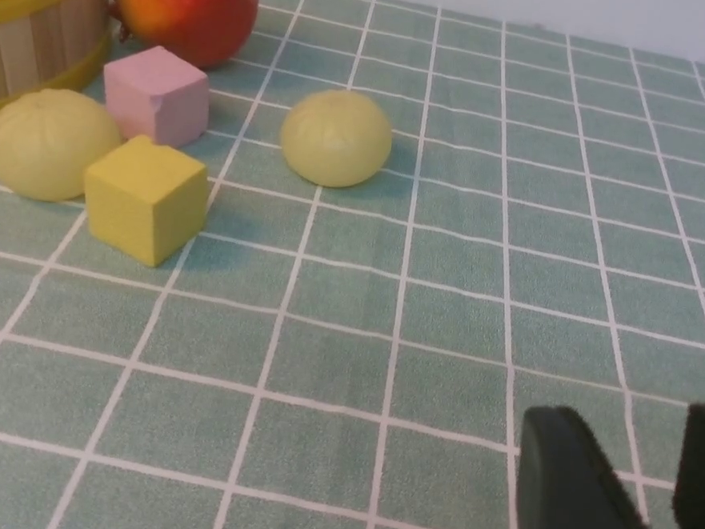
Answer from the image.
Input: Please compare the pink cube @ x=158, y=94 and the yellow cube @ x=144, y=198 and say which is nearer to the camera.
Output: the yellow cube
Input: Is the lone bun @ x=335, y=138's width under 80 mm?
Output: yes
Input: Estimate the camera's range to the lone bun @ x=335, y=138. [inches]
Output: ~13.6 in
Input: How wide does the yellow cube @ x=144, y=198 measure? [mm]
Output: ~55 mm
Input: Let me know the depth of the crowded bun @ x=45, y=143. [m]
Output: ~0.311 m
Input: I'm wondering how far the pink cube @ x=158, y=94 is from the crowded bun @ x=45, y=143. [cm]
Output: ~5.9 cm
